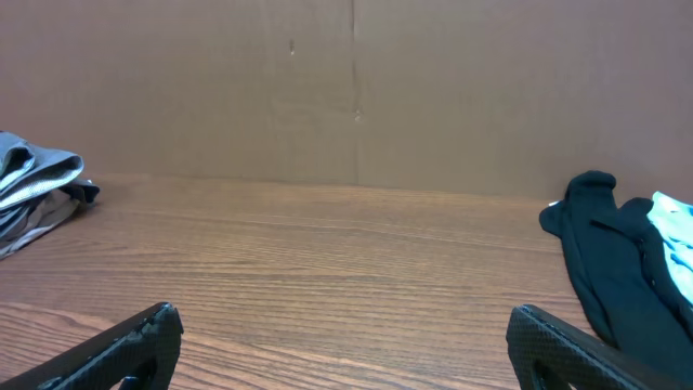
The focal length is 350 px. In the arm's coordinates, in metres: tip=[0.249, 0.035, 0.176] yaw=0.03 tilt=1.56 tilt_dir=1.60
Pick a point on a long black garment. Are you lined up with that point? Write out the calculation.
Long black garment: pixel (633, 323)
Going straight down, the gripper lands: below the image
Error right in the image: about 0.255 m
Error up in the image: about 0.160 m
Image right, in the arm's axes = (cos(yaw), sin(yaw)) = (cos(0.03), sin(0.03)) = (1.000, 0.030)
Image up, in the arm's axes = (-sin(yaw), cos(yaw)) = (-0.030, 1.000)
Move = error right * image right + error up * image up = 0.255 * (1.000, 0.030) + 0.160 * (-0.030, 1.000) = (0.250, 0.168) m
New position = tip + move = (0.249, 0.035) + (0.250, 0.168) = (0.499, 0.203) m
Length of the move = sqrt(0.250^2 + 0.168^2) = 0.301 m
Lined up (within 0.02 m)? 0.301 >= 0.02, so no
